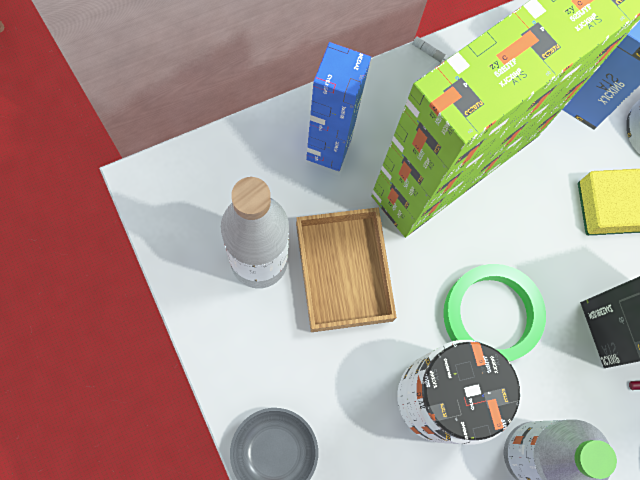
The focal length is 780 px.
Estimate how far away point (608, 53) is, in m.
0.666
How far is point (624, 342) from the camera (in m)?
0.747
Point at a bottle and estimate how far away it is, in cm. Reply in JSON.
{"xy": [559, 451], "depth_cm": 65.8}
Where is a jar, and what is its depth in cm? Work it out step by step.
Position in the image: (459, 393)
Edge pixels: (458, 340), (458, 443)
Size in the image = 443 − 340 = 103 px
Physical size ≈ 8.8 cm
Depth = focal length × physical size / size in the image = 780 × 8.8 / 103 = 66.6 cm
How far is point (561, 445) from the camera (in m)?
0.659
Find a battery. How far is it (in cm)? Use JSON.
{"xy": [429, 50], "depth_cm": 87.6}
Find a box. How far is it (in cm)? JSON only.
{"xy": [493, 101], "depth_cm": 56.9}
